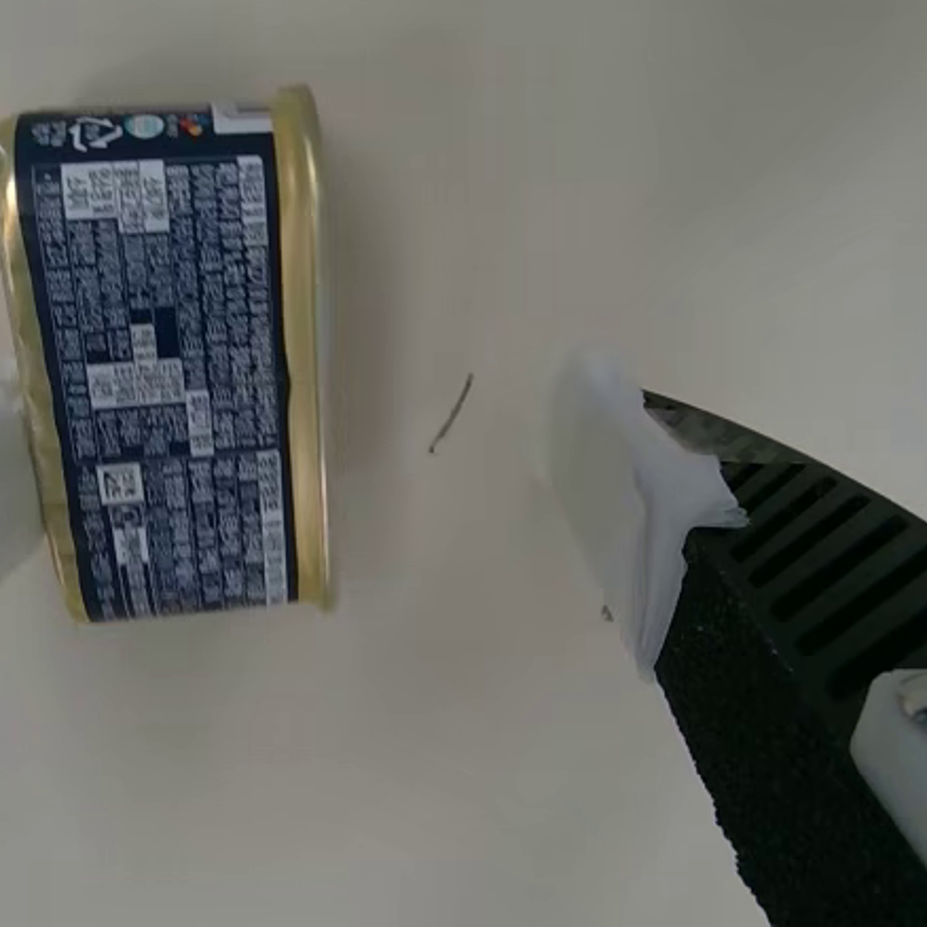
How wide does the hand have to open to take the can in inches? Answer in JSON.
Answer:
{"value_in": 1.9}
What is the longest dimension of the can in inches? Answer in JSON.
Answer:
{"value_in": 3.4}
